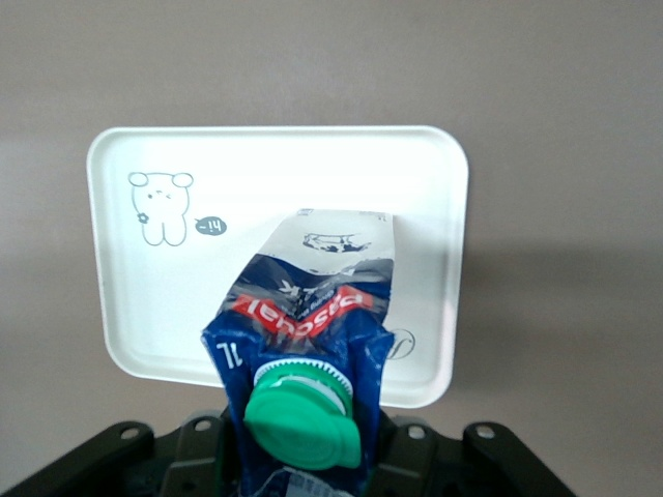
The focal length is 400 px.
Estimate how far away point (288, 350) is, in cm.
12.4
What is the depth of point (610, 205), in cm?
28.2
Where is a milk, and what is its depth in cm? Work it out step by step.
Pixel: (312, 342)
Edge pixels: (208, 353), (391, 353)
Size in pixels = 391 - 208 = 183 px
True size ≈ 5.7 cm
Depth = focal length × true size / size in pixels = 400 × 5.7 / 183 = 12.5 cm
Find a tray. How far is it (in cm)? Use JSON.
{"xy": [414, 187], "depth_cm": 29.7}
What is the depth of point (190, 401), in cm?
37.6
